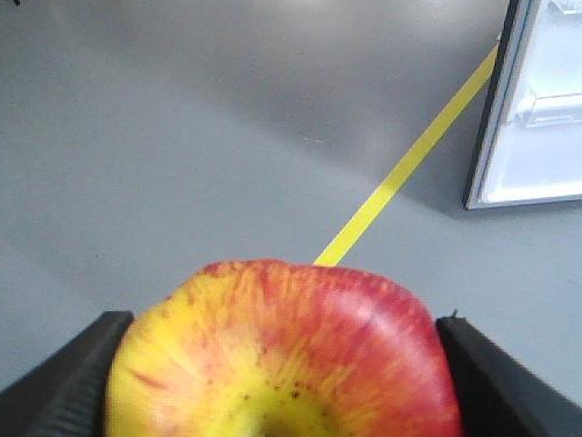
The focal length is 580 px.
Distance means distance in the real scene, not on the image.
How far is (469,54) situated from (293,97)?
652 millimetres

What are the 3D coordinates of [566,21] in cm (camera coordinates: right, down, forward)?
(52.4, -37.6, 110.6)

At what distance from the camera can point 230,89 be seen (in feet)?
6.73

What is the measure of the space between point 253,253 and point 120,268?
0.37m

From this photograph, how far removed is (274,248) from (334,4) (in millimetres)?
1248

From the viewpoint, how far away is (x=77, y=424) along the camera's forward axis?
8.6cm

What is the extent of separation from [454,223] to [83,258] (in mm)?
1033

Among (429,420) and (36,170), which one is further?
(36,170)

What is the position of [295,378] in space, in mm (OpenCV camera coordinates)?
(1, 27, 99)

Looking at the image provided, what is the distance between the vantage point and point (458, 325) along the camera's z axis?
11.1cm

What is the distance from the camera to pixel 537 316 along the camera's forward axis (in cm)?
139.0

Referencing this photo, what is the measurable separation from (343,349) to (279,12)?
240.6 cm

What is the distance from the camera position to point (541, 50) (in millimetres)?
1150

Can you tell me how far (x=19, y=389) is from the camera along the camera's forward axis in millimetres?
88

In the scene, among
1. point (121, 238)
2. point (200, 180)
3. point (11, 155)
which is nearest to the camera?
point (121, 238)

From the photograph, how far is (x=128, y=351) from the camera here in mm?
99

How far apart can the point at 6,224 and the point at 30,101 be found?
586mm

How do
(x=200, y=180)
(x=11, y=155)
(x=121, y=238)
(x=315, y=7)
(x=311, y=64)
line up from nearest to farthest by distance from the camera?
(x=121, y=238), (x=200, y=180), (x=11, y=155), (x=311, y=64), (x=315, y=7)

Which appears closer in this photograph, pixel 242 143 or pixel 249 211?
pixel 249 211

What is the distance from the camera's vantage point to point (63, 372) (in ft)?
0.30

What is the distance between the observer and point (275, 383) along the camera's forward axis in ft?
0.33

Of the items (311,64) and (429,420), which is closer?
(429,420)

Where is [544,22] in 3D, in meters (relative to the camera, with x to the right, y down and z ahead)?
(0.476, -0.370, 1.093)
